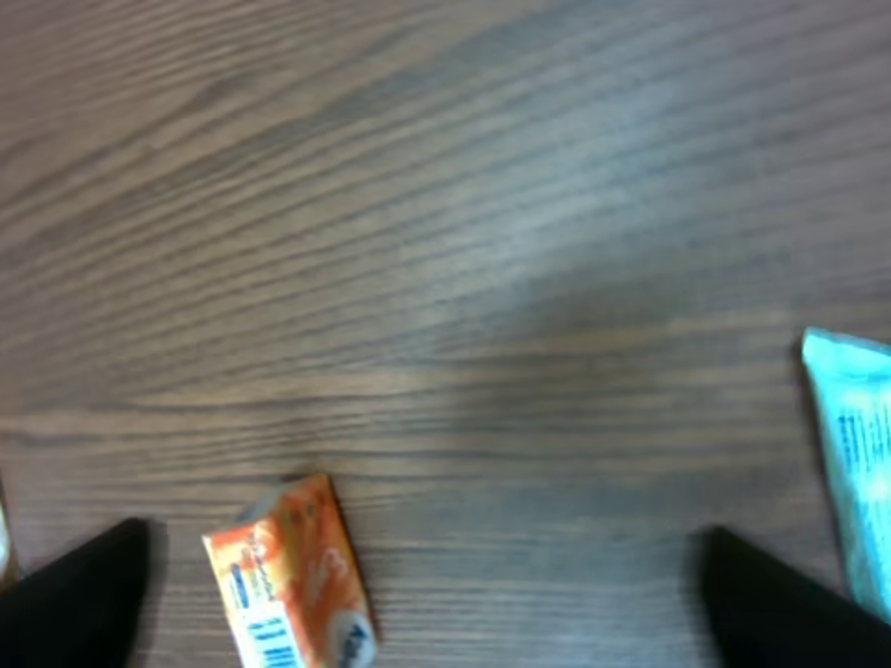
**right of the claw: the orange packet seen at (283, 563)? Answer in JSON.**
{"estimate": false}

**What forward advance puts the fingertips level with the orange packet seen at (283, 563), in cm? Answer in JSON.**
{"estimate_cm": 7.1}

**vertical gripper-frame offset to the orange packet seen at (283, 563), in cm? Answer in JSON. Use signs: + is down.**
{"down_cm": 7.5}

